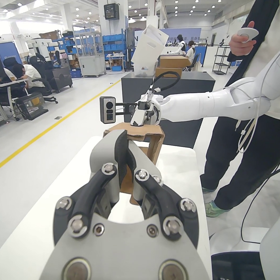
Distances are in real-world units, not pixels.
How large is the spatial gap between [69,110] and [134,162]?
3.071 metres

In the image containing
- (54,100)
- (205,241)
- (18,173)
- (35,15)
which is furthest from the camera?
(35,15)

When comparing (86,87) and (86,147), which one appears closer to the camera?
(86,147)

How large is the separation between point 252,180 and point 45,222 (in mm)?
1067

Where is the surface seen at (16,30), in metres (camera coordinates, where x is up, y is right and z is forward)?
(4.628, -5.109, 4.271)

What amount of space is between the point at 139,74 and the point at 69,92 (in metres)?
3.416

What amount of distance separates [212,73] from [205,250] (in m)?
6.543

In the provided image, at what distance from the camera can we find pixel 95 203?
0.070m

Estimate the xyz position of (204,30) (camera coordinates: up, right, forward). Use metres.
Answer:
(4.901, 2.873, 5.662)

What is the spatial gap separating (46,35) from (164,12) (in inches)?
211.02

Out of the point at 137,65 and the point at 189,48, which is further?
the point at 189,48

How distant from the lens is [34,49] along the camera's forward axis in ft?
9.889

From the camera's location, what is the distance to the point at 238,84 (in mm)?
398

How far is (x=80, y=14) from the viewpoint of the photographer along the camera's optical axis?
5.277 m

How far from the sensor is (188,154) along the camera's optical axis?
0.646 m

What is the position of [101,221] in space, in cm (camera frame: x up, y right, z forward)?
(-4.0, -1.9, 5.9)

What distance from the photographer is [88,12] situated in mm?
5303

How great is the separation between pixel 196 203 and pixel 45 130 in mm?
2410

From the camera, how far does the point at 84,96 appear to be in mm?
3385

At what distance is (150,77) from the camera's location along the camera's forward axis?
3.601ft

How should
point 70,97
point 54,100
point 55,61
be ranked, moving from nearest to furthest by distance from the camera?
point 54,100 < point 70,97 < point 55,61

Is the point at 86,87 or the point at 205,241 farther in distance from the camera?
the point at 86,87

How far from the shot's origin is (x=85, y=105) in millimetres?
2808
